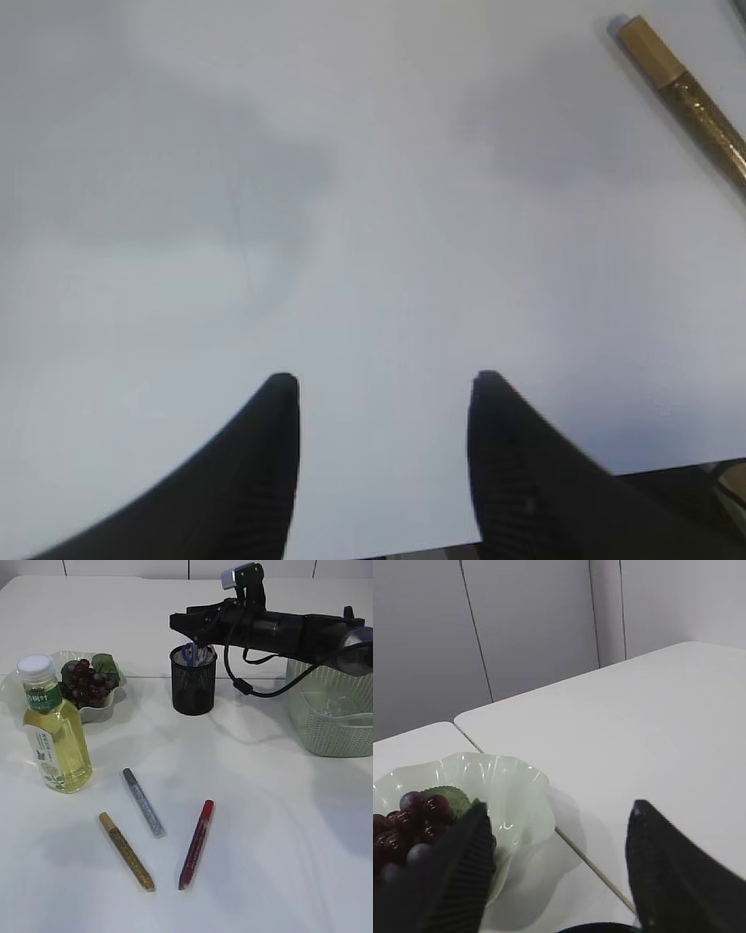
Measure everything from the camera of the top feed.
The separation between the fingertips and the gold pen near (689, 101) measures 20.9 cm.
